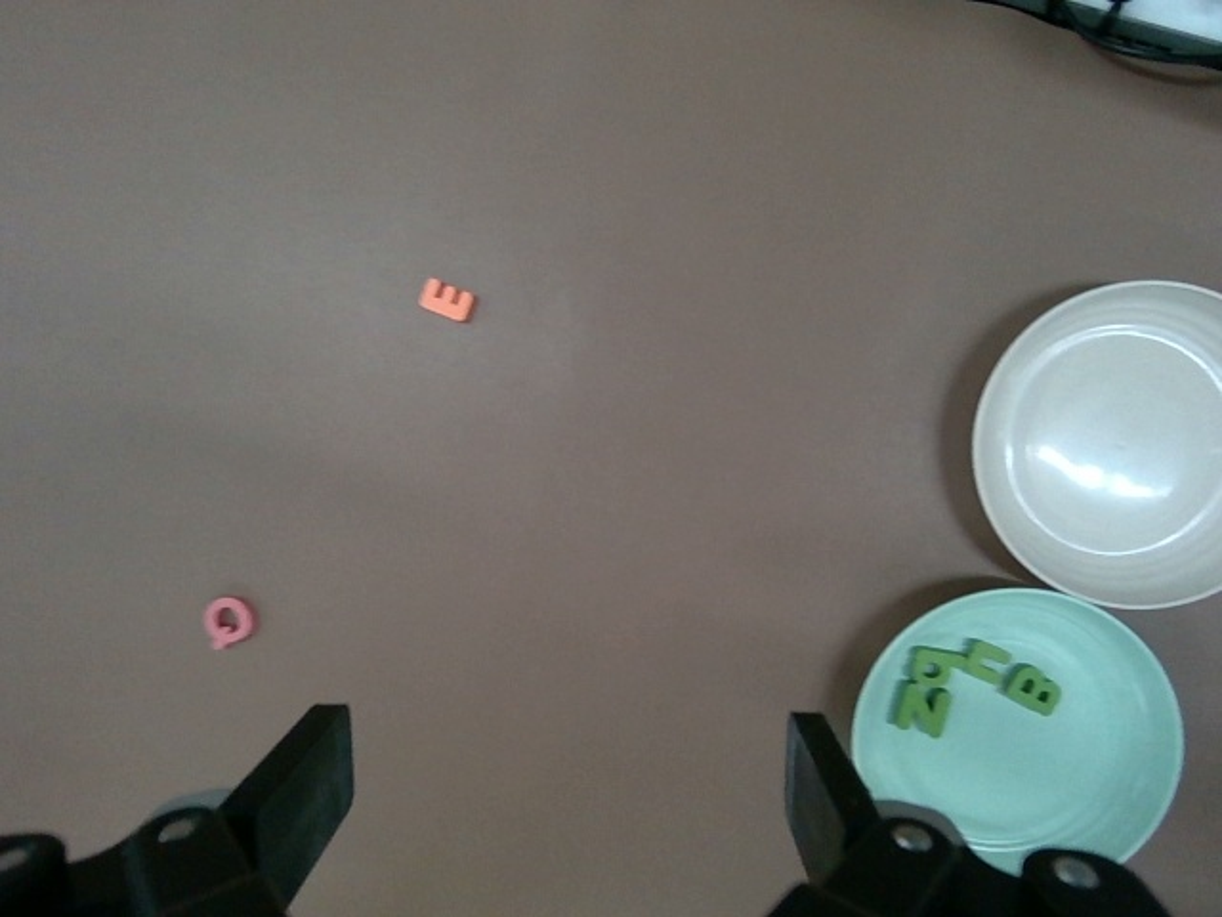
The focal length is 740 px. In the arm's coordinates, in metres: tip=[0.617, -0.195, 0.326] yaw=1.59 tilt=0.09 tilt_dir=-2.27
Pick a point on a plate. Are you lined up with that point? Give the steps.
Plate: pixel (1058, 749)
Where the gripper would land: (636, 546)
Gap right in the picture ≈ 0.272 m
Gap up in the picture ≈ -0.134 m
Picture right, in the arm's axes = (cos(yaw), sin(yaw)) = (cos(1.59), sin(1.59)) = (-0.019, 1.000)
Picture up, in the arm's axes = (-sin(yaw), cos(yaw)) = (-1.000, -0.019)
Move = gap right * picture right + gap up * picture up = 0.272 * (-0.019, 1.000) + (-0.134) * (-1.000, -0.019) = (0.129, 0.275) m
New position = tip + move = (0.617, -0.195) + (0.129, 0.275) = (0.746, 0.080) m
Length of the move = sqrt(0.129^2 + 0.275^2) = 0.304 m
Lined up (within 0.02 m)? 0.304 >= 0.02, so no
